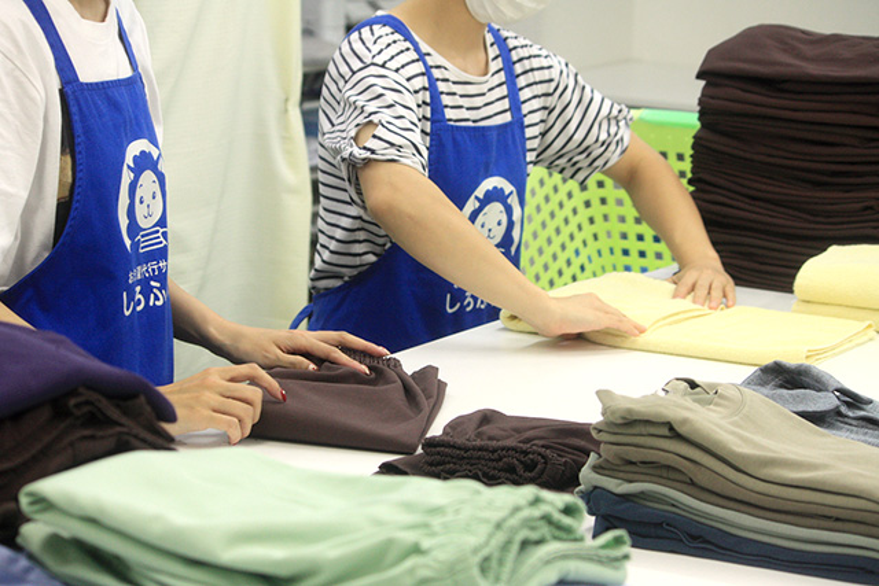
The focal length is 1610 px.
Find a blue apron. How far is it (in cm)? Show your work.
Position in the image: (469, 185)
Edges: (383, 345), (507, 48)
Apparent span = sqrt((507 - 383)^2 + (345 - 48)^2) = 322 px
Physical span ≈ 56.9 cm
Distance from the camera = focal length * physical span / apparent span = 1610 * 56.9 / 322 = 284.5 cm
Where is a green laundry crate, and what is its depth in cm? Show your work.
Position in the image: (599, 214)
Edges: (530, 279), (698, 122)
Apparent span = sqrt((698 - 530)^2 + (279 - 122)^2) = 230 px
Physical span ≈ 48.3 cm
Distance from the camera = focal length * physical span / apparent span = 1610 * 48.3 / 230 = 338.1 cm
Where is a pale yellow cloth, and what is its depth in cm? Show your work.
Position in the image: (712, 325)
Edges: (503, 312), (874, 336)
Apparent span = sqrt((874 - 503)^2 + (336 - 312)^2) = 372 px
Physical span ≈ 59.4 cm
Distance from the camera = focal length * physical span / apparent span = 1610 * 59.4 / 372 = 257.1 cm
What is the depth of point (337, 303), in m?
2.89
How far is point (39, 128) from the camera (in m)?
2.11
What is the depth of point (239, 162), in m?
3.60
